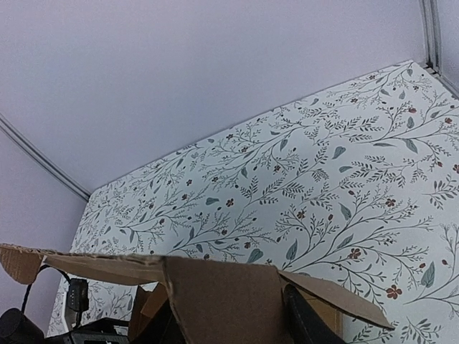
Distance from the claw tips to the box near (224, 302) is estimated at 3.6 centimetres.
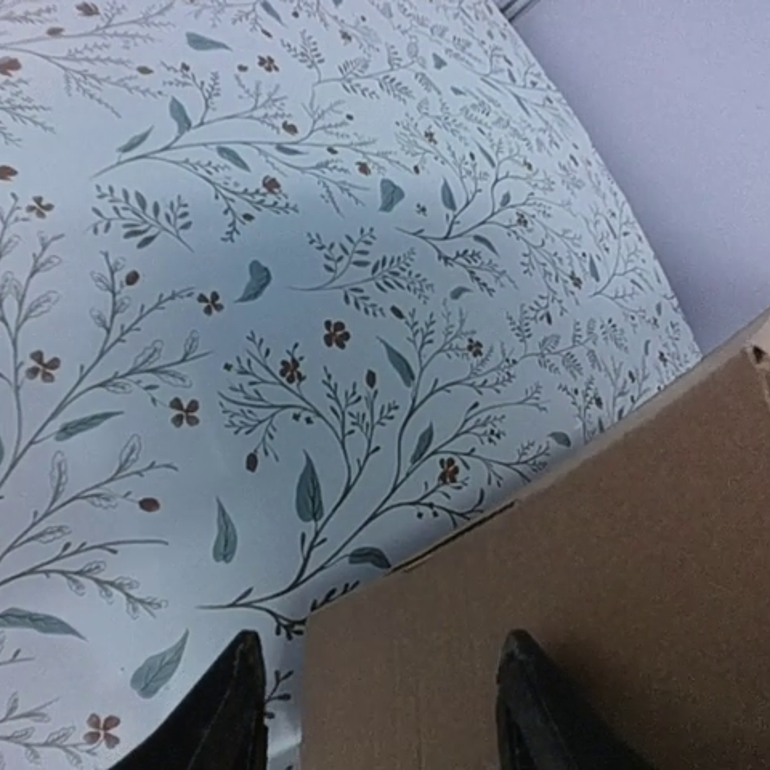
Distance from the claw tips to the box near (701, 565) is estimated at 5.8 centimetres.
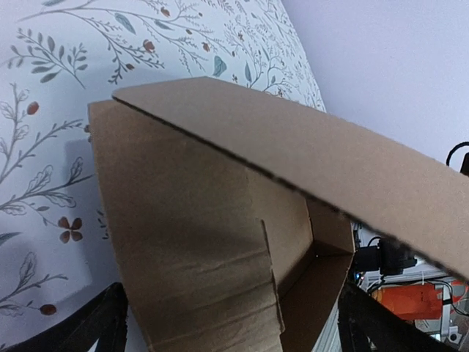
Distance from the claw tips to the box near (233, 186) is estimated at 4.9 centimetres.
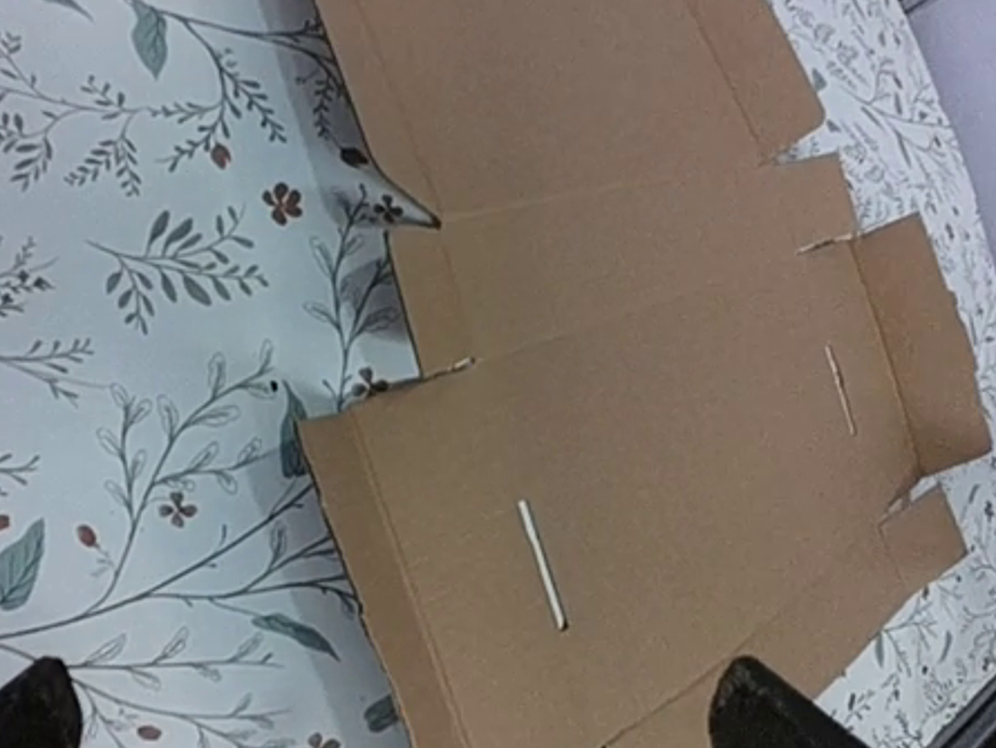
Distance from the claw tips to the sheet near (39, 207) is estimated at 22.9 centimetres.
